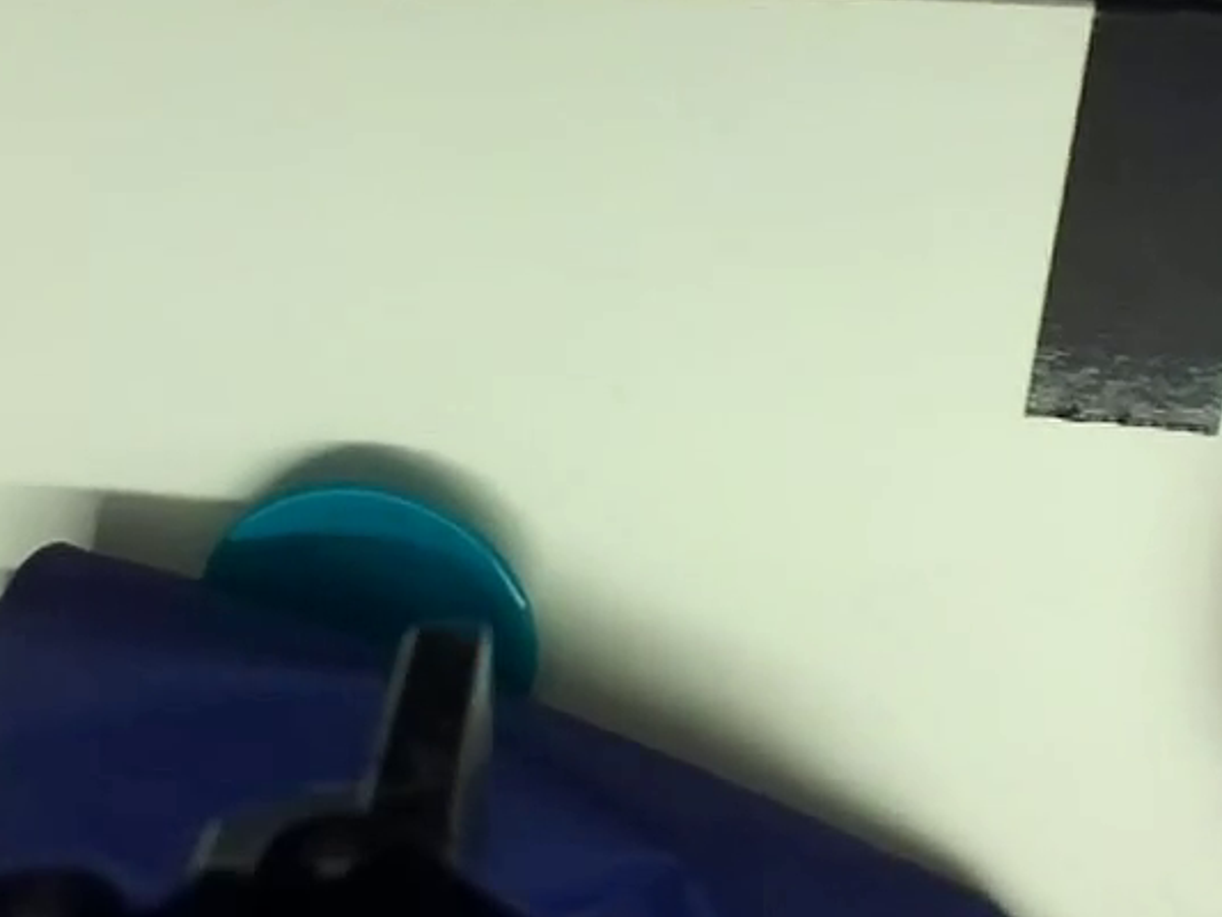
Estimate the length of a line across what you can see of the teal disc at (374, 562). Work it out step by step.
Physical size ~ 8.8 cm
Opposite edges: (242, 516), (534, 619)
Apparent size = sqrt((534 - 242)**2 + (619 - 516)**2) = 310 px
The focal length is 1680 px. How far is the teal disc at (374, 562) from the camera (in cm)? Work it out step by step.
Depth = focal length * physical size / apparent size = 1680 * 8.8 / 310 = 47.7 cm
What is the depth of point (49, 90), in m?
0.453
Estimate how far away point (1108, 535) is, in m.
0.459
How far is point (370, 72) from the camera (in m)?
0.440
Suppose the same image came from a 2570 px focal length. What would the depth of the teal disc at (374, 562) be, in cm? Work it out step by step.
Depth = focal length * physical size / apparent size = 2570 * 8.8 / 310 = 73.0 cm
